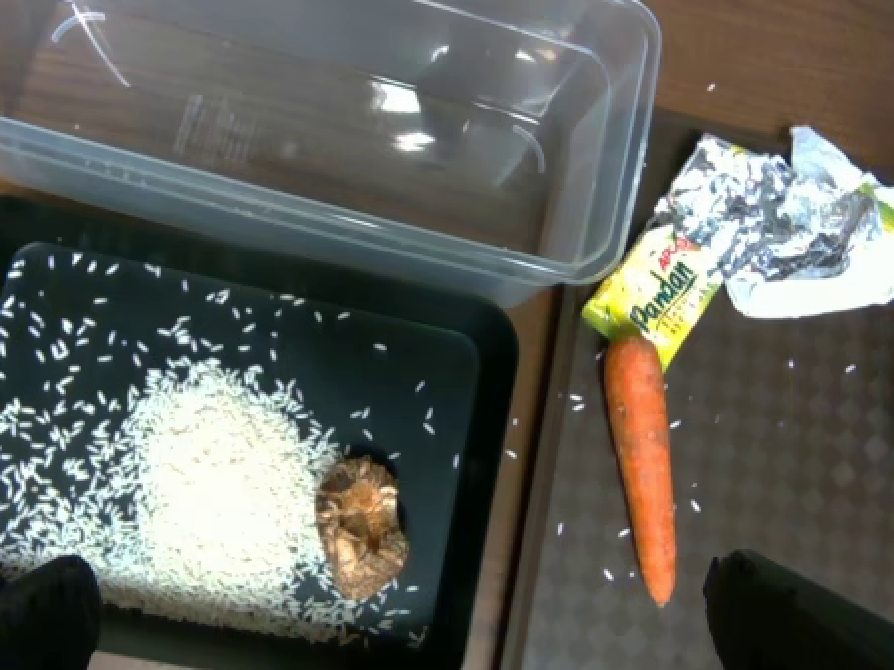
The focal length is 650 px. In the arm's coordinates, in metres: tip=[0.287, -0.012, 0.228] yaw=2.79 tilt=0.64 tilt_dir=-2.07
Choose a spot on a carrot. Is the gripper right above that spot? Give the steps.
Carrot: pixel (632, 366)
Where the gripper would land: (352, 507)
Gap right in the image ≈ 0.137 m
Gap up in the image ≈ 0.069 m
Image right, in the arm's axes = (cos(yaw), sin(yaw)) = (cos(2.79), sin(2.79)) = (-0.939, 0.344)
Image up, in the arm's axes = (-sin(yaw), cos(yaw)) = (-0.344, -0.939)
Move = gap right * image right + gap up * image up = 0.137 * (-0.939, 0.344) + 0.069 * (-0.344, -0.939) = (-0.152, -0.018) m
New position = tip + move = (0.287, -0.012) + (-0.152, -0.018) = (0.135, -0.030) m
Length of the move = sqrt((-0.152)^2 + (-0.018)^2) = 0.153 m
Lined up (within 0.02 m)? 0.153 >= 0.02, so no
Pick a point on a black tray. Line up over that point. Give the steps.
Black tray: pixel (447, 335)
Where the gripper would land: (352, 507)
Gap right in the image ≈ 0.049 m
Gap up in the image ≈ 0.088 m
Image right, in the arm's axes = (cos(yaw), sin(yaw)) = (cos(2.79), sin(2.79)) = (-0.939, 0.344)
Image up, in the arm's axes = (-sin(yaw), cos(yaw)) = (-0.344, -0.939)
Move = gap right * image right + gap up * image up = 0.049 * (-0.939, 0.344) + 0.088 * (-0.344, -0.939) = (-0.076, -0.066) m
New position = tip + move = (0.287, -0.012) + (-0.076, -0.066) = (0.211, -0.078) m
Length of the move = sqrt((-0.076)^2 + (-0.066)^2) = 0.101 m
Lined up before moving (within 0.02 m)? 0.101 >= 0.02, so no
